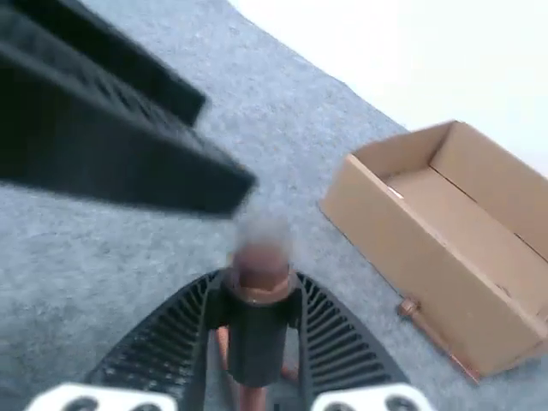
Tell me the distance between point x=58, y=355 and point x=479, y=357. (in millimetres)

Looks like 275 millimetres.

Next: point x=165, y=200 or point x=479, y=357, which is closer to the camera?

Looks like point x=165, y=200.

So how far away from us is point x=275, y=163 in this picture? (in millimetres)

Point x=275, y=163 sits about 394 millimetres away.

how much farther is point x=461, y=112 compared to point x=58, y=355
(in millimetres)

About 248 millimetres.

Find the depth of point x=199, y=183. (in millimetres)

Around 111 millimetres.

